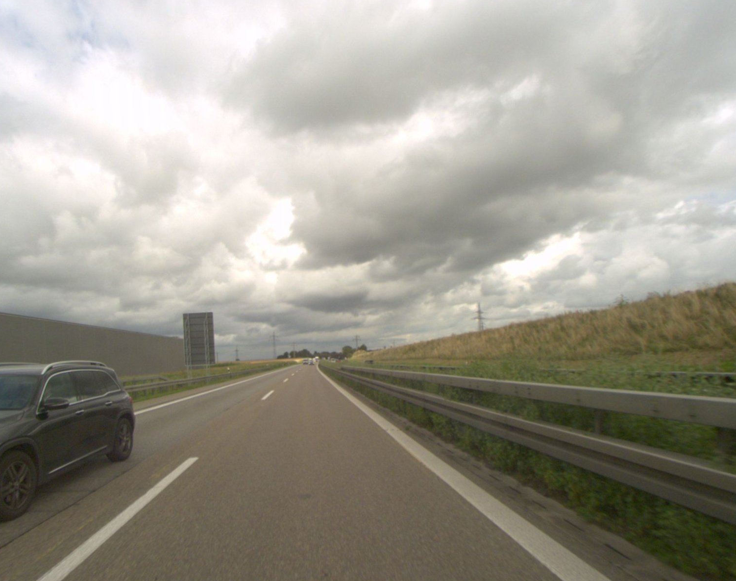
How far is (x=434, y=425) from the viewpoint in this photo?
9457mm

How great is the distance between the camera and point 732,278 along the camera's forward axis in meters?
35.7

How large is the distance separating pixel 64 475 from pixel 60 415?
785 millimetres

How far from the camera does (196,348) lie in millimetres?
46990

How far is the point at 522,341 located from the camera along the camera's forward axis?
53.8m

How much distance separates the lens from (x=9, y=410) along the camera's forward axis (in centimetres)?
565

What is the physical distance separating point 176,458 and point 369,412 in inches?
284

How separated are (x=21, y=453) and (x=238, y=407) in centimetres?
1223

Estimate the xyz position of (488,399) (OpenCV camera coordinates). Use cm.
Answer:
(173, 166, 681)

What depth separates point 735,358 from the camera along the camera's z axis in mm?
26213

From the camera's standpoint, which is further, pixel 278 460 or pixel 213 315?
pixel 213 315

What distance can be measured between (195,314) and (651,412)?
4845 cm

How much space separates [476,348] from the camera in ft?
213

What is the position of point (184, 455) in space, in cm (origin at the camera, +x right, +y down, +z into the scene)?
(-347, 305, 757)

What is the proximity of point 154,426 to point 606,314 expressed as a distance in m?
43.3

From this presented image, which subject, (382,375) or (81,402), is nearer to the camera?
(81,402)

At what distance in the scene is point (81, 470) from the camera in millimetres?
5226

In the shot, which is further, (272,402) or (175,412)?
(272,402)

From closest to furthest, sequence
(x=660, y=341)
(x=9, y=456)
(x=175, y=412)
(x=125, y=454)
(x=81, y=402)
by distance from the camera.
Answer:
(x=9, y=456) < (x=81, y=402) < (x=125, y=454) < (x=175, y=412) < (x=660, y=341)

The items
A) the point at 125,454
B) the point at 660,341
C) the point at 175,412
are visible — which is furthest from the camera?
the point at 660,341

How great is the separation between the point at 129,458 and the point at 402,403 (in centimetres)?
712

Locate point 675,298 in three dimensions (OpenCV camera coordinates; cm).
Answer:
(2297, 102, 3848)

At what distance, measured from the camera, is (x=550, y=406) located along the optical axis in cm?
516
